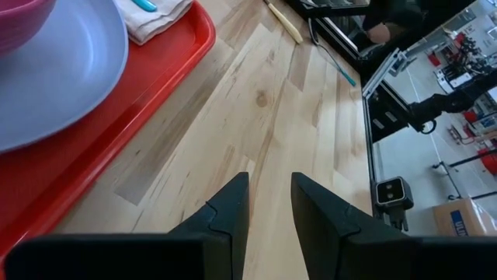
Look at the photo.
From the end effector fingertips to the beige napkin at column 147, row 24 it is 262mm.
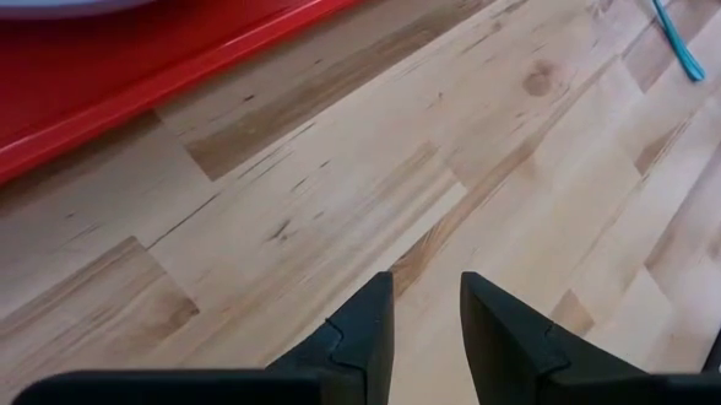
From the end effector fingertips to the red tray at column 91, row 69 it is 180mm.
